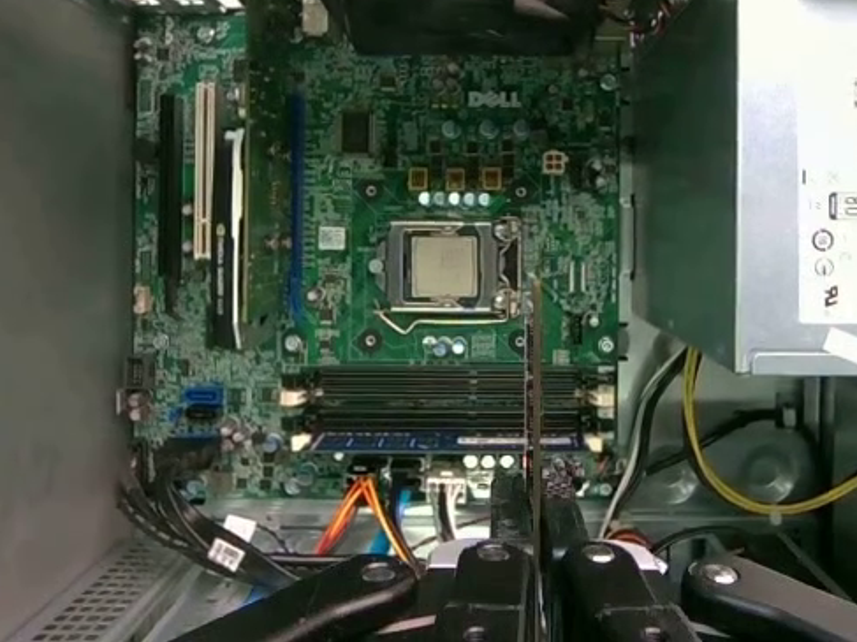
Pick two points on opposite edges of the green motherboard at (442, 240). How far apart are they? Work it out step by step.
Actual span ≈ 24.1 cm
Edge pixels: (135, 231), (617, 246)
Apparent span = √((617 − 135)² + (246 − 231)²) = 482 px
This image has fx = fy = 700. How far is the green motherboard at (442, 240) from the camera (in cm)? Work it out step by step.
Depth = focal length × actual span ÷ apparent span = 700 × 24.1 ÷ 482 = 35.0 cm
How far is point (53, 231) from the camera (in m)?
0.290
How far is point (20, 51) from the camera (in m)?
0.269
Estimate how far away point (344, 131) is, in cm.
34.8
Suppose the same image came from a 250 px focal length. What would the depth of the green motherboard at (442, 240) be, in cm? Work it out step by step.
Depth = focal length × actual span ÷ apparent span = 250 × 24.1 ÷ 482 = 12.5 cm
